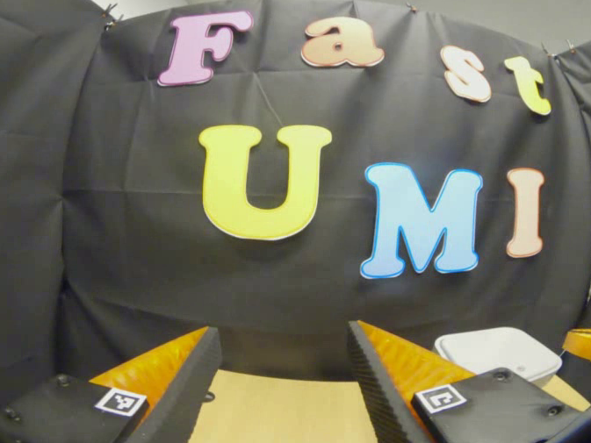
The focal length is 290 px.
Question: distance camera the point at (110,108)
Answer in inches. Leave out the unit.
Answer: 26.3

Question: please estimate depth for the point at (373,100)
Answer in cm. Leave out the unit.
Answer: 63.2

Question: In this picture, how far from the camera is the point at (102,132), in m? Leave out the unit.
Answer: 0.669

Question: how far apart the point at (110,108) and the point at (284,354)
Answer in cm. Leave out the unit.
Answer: 97.0

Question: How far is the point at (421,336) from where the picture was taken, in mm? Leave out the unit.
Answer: 646

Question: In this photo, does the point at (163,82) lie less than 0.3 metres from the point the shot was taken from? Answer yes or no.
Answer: No.

